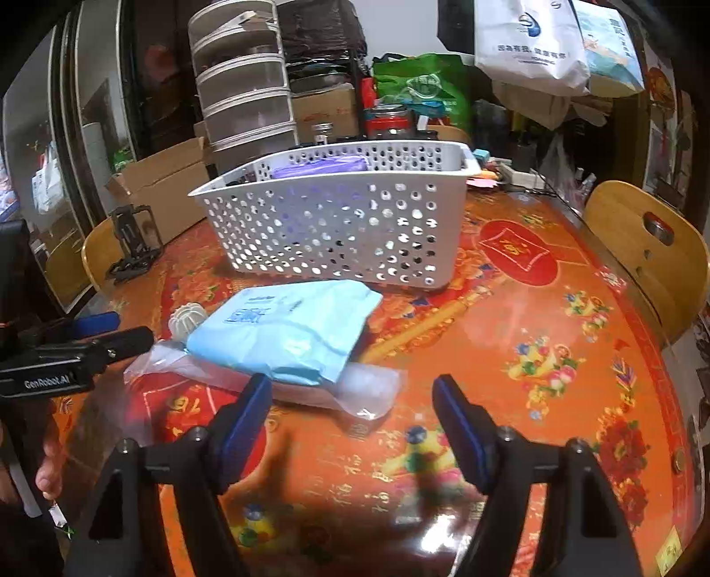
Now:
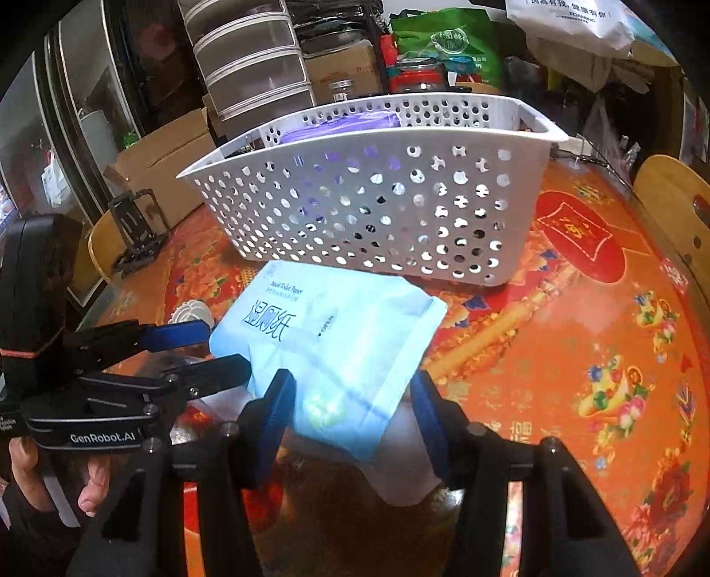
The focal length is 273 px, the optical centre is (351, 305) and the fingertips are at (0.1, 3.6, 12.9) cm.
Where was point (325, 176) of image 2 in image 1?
[308, 204]
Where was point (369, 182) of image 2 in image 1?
[339, 209]
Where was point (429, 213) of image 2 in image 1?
[381, 232]
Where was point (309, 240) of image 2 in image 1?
[292, 253]
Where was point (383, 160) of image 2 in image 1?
[349, 194]
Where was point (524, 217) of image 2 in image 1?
[453, 234]
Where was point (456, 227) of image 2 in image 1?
[401, 241]
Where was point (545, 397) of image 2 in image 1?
[478, 364]
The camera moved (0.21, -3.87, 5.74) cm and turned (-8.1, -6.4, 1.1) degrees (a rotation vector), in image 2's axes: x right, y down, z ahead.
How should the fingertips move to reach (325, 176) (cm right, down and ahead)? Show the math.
In image 1: (308, 204)
Lens distortion: too large to triangulate
Depth ≈ 14.9 cm
Right of the camera ≈ -1.6 cm
Down from the camera ≈ -7.6 cm
From the fingertips = (right, down, depth) − fingertips = (-1.6, -7.6, 14.9) − (0.1, 3.6, 12.9) = (-1.7, -11.2, 2.0) cm
Would closing now pinch that exact spot? no
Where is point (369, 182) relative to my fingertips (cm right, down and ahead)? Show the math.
In image 1: (339, 209)
Lens distortion: too large to triangulate
Depth ≈ 14.4 cm
Right of the camera ≈ 1.0 cm
Down from the camera ≈ -7.0 cm
From the fingertips = (right, down, depth) − fingertips = (1.0, -7.0, 14.4) − (0.1, 3.6, 12.9) = (0.9, -10.6, 1.5) cm
Would closing now pinch that exact spot? no
